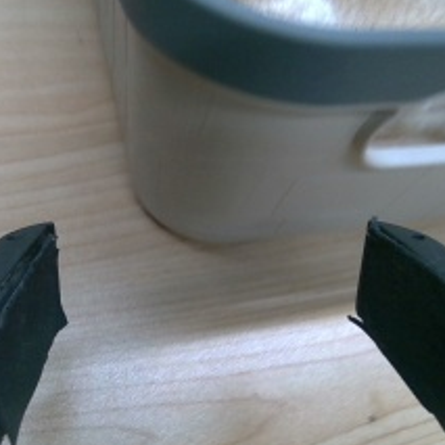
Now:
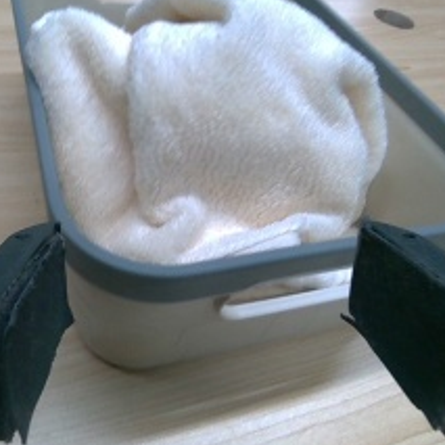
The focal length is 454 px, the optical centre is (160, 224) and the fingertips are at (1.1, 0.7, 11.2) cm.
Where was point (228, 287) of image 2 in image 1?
[400, 91]
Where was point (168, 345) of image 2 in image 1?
[265, 208]
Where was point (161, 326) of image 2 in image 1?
[269, 168]
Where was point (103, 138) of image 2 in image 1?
out of view
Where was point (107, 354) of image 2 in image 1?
[173, 220]
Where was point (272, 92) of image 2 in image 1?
out of view
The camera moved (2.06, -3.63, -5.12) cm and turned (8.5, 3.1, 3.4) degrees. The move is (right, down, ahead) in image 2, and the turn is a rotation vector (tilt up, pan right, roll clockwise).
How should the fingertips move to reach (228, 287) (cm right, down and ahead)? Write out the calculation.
Same point in image 1: (400, 91)
Lens distortion: small
Corrected for the turn = (400, 91) rotated by (-8.5, -3.1, -3.4) degrees = (356, 152)
Shift in y = 152 − 287 = -135 px
Pixels from centre = 152 − 224 = -72 px
Depth = (focal length × move down − pixels from centre × move ahead) / shift = (454 × (-3.63) − (-72) × (-5.12)) / (-135) = (-1648.02 − 368.64) / (-135) = -2016.66 / (-135) = 14.9 cm
Right of the camera = (x − centre x) × depth / focal length = (228 − 160) × 14.9 / 454 = 2.2 cm
Down from the camera = (y − centre y) × depth / focal length = (287 − 224) × 14.9 / 454 = 2.1 cm
From the fingertips = (right, down, depth) − fingertips = (2.2, 2.1, 14.9) − (1.1, 0.7, 11.2) = (1.1, 1.4, 3.7) cm
Would the fingertips close on that exact spot? no
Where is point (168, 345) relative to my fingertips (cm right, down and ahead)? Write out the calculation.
Same point in image 1: (265, 208)
Lens distortion: small
Corrected for the turn = (265, 208) rotated by (-8.5, -3.1, -3.4) degrees = (241, 270)
Shift in y = 270 − 345 = -75 px
Pixels from centre = 270 − 224 = 46 px
Depth = (focal length × move down − pixels from centre × move ahead) / shift = (454 × (-3.63) − 46 × (-5.12)) / (-75) = (-1648.02 − (-235.52)) / (-75) = -1412.5 / (-75) = 18.8 cm
Right of the camera = (x − centre x) × depth / focal length = (168 − 160) × 18.8 / 454 = 0.3 cm
Down from the camera = (y − centre y) × depth / focal length = (345 − 224) × 18.8 / 454 = 5.0 cm
From the fingertips = (right, down, depth) − fingertips = (0.3, 5.0, 18.8) − (1.1, 0.7, 11.2) = (-0.8, 4.3, 7.6) cm
Would the fingertips close on that exact spot? no
